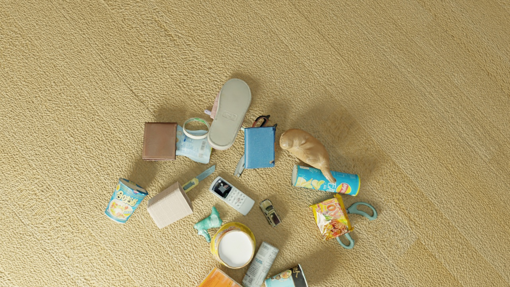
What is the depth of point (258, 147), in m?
1.145
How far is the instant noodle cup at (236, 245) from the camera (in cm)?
109.6
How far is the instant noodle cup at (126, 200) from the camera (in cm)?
109.2
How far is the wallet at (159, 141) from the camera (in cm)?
113.0
